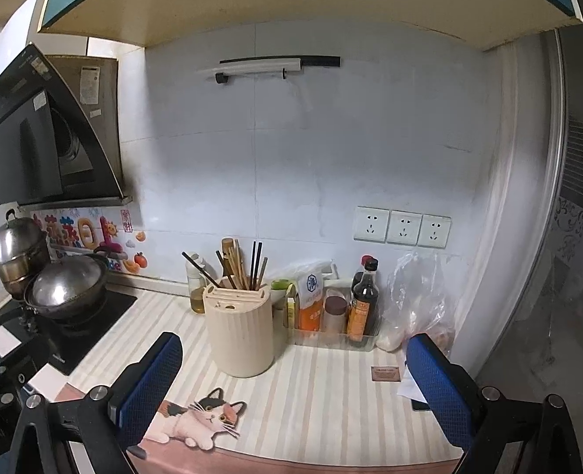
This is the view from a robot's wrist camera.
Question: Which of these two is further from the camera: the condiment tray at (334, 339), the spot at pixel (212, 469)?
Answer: the condiment tray at (334, 339)

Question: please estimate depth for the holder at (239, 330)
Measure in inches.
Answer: 20.7 in

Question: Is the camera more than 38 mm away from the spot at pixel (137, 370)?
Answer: yes

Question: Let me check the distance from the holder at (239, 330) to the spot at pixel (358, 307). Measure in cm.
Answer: 29.5 cm

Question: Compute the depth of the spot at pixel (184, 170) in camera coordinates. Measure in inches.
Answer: 28.0 in

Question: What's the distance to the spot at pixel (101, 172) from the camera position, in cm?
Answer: 62.7 cm

